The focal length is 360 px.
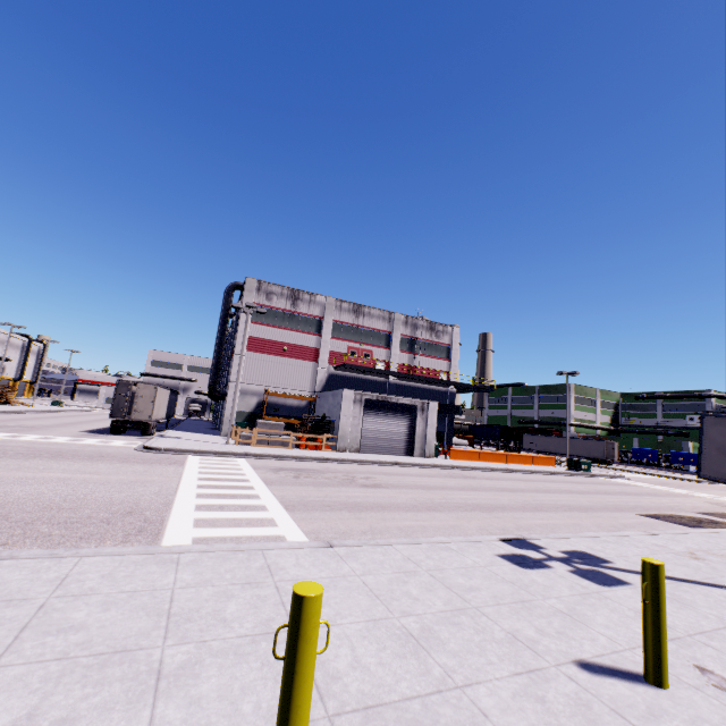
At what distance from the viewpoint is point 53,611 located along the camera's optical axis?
3.95 meters

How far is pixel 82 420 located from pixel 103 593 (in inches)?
1690

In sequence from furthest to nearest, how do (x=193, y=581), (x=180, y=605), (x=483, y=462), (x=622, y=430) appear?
(x=622, y=430) > (x=483, y=462) > (x=193, y=581) > (x=180, y=605)

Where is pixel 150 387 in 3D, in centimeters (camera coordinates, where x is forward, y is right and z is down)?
(2703, -1584, 182)

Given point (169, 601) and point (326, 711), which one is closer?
point (326, 711)

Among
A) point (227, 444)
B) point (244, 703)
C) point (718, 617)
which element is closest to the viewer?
point (244, 703)

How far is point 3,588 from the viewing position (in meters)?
4.32

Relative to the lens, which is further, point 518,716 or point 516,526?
point 516,526

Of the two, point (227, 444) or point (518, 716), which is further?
point (227, 444)

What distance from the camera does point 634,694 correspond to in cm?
357

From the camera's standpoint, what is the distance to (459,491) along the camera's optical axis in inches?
654

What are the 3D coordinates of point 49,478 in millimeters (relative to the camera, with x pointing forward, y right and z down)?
(11172, -9653, 3544)

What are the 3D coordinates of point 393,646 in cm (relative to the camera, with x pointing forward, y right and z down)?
(396, 33, 309)

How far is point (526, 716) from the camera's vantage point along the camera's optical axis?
315 centimetres

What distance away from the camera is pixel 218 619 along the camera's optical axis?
13.5 feet

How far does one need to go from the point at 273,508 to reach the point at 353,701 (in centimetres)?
764

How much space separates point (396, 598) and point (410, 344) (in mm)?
36938

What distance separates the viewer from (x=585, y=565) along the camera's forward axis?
7.29 metres

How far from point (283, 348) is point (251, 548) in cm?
2981

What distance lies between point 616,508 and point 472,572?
14106mm

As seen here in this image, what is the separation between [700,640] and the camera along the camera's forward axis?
4.77 m

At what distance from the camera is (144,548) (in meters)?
5.84

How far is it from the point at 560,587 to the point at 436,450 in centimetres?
2679
